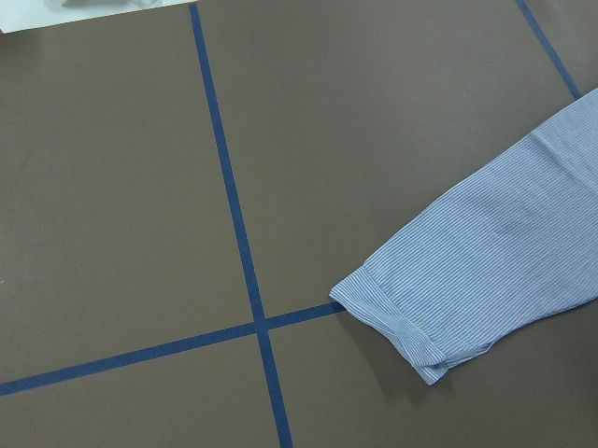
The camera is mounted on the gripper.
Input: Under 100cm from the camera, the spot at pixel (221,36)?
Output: yep
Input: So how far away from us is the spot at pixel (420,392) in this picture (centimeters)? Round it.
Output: 37cm
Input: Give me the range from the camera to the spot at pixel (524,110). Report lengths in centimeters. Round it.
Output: 48cm
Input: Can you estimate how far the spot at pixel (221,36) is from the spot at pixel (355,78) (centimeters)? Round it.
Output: 16cm
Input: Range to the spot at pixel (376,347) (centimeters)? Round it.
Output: 38cm
